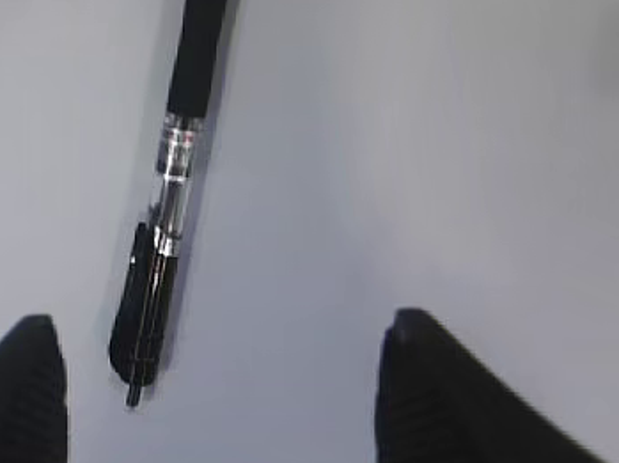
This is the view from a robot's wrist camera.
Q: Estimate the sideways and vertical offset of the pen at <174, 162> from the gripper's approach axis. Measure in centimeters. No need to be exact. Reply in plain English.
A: To line the gripper up with the pen at <174, 162> in its own frame, it should move 1 centimeter to the left and 3 centimeters down.
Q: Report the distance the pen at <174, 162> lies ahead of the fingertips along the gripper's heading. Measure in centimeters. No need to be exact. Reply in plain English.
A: The axial distance from the jaws to the pen at <174, 162> is 13 centimeters.
